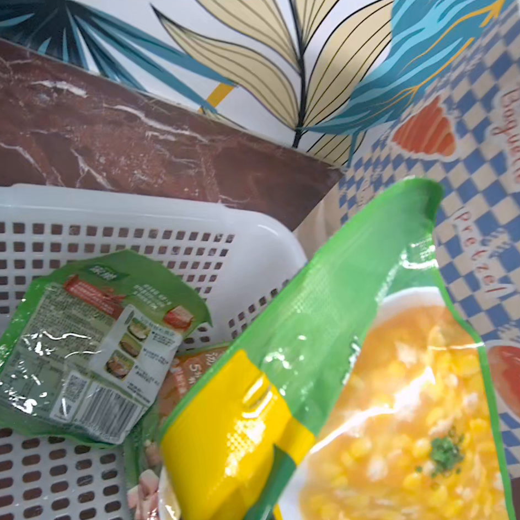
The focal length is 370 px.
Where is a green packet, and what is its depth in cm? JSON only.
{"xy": [72, 374], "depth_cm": 25.0}
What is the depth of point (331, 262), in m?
0.08
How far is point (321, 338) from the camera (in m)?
0.08
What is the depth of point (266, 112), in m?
0.55
